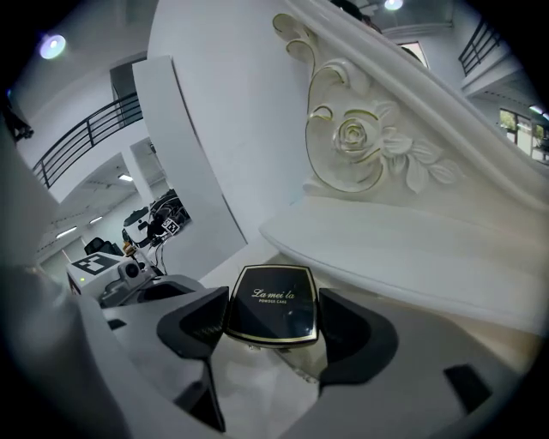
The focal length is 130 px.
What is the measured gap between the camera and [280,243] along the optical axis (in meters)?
0.161

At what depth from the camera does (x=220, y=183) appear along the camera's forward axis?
2.400 ft

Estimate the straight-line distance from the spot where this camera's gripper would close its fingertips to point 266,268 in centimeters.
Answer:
1.6

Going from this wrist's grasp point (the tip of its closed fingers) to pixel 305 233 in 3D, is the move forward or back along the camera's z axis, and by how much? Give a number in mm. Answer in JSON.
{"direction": "forward", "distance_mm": 54}

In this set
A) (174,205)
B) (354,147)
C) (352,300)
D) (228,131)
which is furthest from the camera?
(174,205)

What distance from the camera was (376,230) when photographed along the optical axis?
0.125 m

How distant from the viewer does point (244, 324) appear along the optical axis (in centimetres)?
8.4

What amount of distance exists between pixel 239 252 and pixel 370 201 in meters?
0.300

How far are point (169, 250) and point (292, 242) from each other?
0.811 m

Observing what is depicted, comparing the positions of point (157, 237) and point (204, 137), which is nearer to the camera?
point (204, 137)

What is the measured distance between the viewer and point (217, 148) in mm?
523

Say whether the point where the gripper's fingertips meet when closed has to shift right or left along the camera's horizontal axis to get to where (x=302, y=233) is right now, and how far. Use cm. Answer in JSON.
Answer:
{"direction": "right", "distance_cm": 4.3}

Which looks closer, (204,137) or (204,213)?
(204,137)

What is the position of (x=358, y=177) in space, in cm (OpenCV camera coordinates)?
(11.7, -6.5, 15.8)

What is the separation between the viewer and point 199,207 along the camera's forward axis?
28.40 inches

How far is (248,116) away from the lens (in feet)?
0.958

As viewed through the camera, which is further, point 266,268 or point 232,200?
point 232,200

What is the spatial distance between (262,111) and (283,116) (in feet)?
0.238

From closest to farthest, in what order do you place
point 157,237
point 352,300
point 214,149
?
1. point 352,300
2. point 214,149
3. point 157,237

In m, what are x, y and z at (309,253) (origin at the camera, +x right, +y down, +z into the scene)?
(0.036, 0.031, 0.131)

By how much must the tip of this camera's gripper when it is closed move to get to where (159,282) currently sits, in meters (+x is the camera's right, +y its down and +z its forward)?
(-0.135, 0.020, 0.015)

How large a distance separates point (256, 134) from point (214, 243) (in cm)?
71.4

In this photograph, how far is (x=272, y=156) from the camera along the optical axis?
0.316m

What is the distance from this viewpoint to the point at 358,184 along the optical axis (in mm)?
163

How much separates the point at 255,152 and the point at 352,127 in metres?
0.298

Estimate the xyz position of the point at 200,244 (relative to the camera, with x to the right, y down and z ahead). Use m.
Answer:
(-0.471, 0.135, 0.754)

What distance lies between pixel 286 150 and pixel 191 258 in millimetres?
814
